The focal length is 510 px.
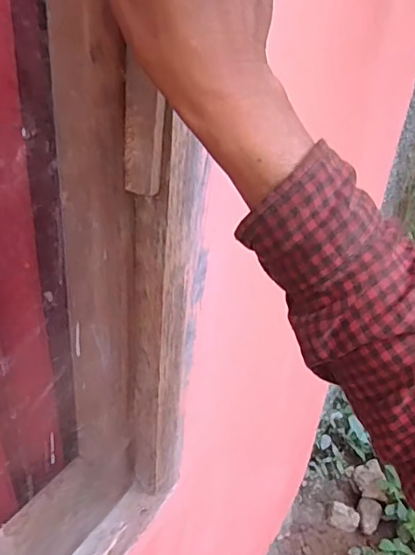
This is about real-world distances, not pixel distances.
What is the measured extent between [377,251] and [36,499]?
424mm

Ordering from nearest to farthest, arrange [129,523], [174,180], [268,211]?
[268,211], [174,180], [129,523]

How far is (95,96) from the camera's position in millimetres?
351

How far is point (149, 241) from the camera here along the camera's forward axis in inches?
15.28

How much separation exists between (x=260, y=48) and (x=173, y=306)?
0.729ft

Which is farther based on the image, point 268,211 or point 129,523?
point 129,523

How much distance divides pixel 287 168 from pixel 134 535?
1.345 ft

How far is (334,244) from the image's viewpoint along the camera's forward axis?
0.804 feet

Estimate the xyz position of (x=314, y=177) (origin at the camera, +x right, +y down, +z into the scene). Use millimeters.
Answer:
(51, -47, 240)

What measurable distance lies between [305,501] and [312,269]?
1490mm

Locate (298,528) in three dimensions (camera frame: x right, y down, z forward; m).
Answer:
(0.279, 0.756, 1.495)

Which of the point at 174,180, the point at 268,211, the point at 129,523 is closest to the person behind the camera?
the point at 268,211

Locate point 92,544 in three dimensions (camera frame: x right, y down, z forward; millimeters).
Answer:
(-105, 247, 476)

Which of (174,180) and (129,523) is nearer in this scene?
(174,180)

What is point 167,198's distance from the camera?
1.192ft

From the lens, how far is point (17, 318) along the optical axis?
40.4 cm

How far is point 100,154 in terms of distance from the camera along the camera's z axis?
1.195 feet

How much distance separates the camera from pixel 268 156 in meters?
0.24

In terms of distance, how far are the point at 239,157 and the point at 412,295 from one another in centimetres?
10.8

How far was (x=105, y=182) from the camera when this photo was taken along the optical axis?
1.208 ft

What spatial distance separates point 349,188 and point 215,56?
0.09 meters

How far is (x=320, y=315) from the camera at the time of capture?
10.27 inches
